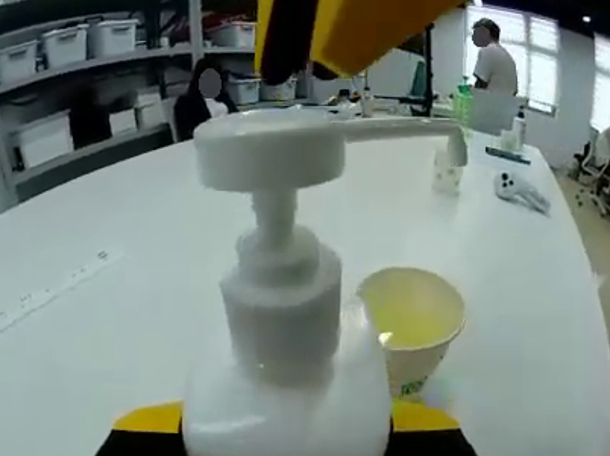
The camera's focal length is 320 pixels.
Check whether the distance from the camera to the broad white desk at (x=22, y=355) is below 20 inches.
Yes

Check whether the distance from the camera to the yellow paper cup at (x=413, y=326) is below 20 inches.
Yes

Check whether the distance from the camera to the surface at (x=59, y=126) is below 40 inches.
No

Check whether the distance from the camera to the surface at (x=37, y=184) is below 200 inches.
Yes

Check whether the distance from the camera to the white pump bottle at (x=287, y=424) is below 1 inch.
No

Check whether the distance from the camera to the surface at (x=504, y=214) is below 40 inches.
Yes

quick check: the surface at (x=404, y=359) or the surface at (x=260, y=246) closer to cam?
The surface at (x=260, y=246)

